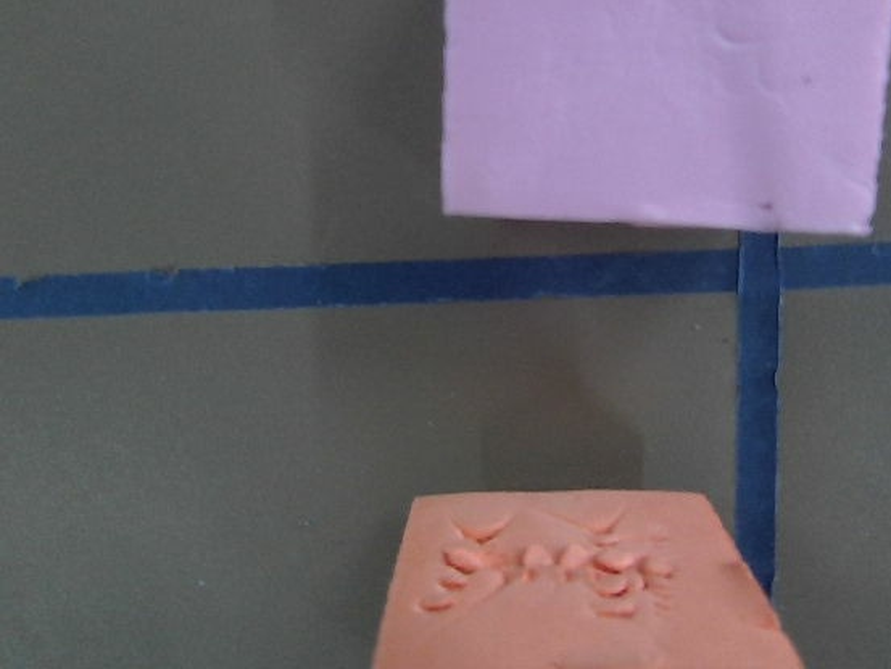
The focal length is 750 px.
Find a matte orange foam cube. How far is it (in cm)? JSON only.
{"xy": [509, 579], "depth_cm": 12.0}
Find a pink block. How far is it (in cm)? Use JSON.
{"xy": [667, 60], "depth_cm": 10.3}
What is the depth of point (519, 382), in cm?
17.2
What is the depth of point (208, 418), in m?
0.172
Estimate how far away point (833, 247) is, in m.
0.168
